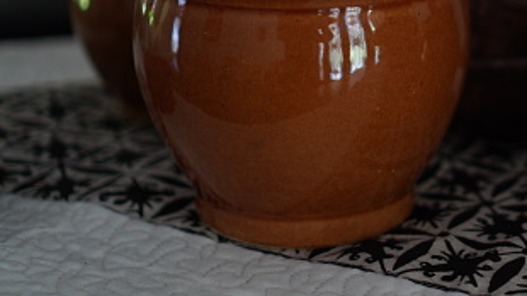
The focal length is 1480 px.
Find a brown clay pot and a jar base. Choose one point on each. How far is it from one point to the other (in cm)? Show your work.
Brown clay pot: pixel (300, 46), depth ≈ 66.6 cm
Jar base: pixel (305, 225), depth ≈ 71.0 cm
Gap in the image plane ≈ 8.6 cm
Depth gap = 71.0 - 66.6 = 4.4 cm
Straight-line distance = √(gap in the image plane² + depth gap²) = √(8.6² + 4.4²) = 9.7 cm
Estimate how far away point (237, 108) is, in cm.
67.6
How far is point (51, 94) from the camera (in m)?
0.922
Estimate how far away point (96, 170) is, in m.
0.799
